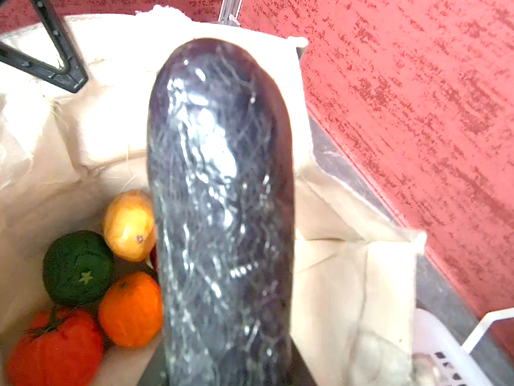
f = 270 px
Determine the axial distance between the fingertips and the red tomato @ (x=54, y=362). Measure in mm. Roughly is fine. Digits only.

74

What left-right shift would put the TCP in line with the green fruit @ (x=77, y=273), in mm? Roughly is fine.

128 left

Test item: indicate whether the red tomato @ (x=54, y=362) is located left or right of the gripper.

left

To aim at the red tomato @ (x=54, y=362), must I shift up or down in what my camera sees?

down

